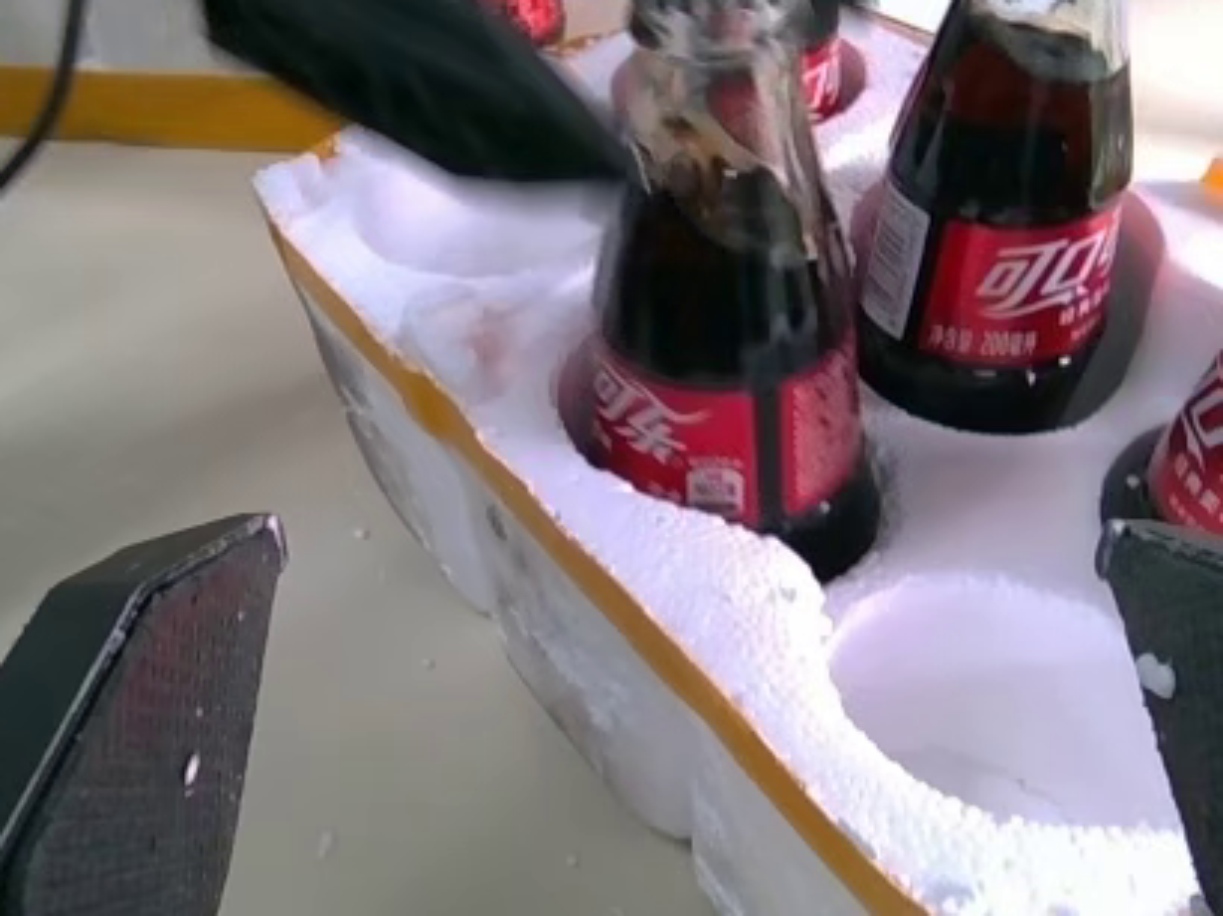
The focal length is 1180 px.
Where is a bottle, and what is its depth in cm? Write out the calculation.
Location: (991, 240)
Endpoints: (913, 83), (1131, 120)
Span in the image = √((1131 − 913)² + (120 − 83)²) = 221 px
Actual span ≈ 4.2 cm
Distance = focal length × actual span / span in the image = 1180 × 4.2 / 221 = 22.4 cm
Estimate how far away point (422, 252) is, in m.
0.30
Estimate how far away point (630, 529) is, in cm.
20.8
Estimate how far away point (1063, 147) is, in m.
0.22
